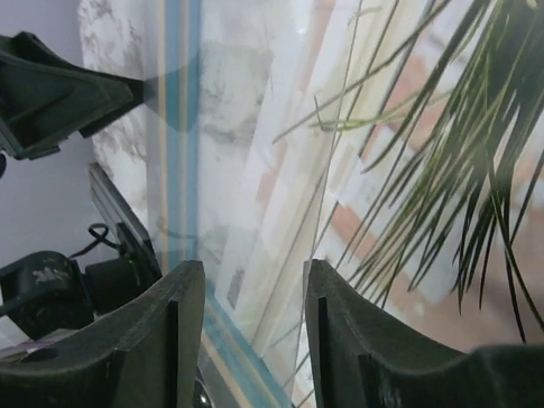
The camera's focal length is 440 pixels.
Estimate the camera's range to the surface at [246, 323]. I'd say 11.7 inches.
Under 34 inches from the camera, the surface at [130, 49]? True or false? True
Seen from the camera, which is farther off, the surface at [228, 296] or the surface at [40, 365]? The more distant is the surface at [228, 296].
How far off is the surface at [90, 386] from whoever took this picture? That's 2.2 inches.
